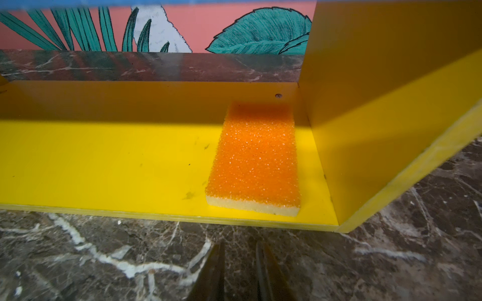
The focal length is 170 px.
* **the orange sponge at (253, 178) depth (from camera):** 13.0 cm
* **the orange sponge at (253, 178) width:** 6.7 cm
